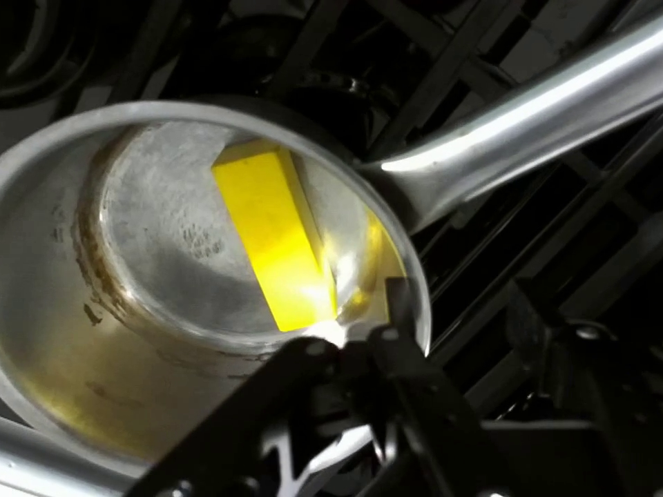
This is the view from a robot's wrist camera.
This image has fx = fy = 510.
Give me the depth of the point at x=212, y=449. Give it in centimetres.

About 9.0 centimetres.

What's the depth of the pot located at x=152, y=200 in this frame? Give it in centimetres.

About 22.7 centimetres.

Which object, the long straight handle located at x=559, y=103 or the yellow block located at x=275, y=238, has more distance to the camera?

The yellow block.

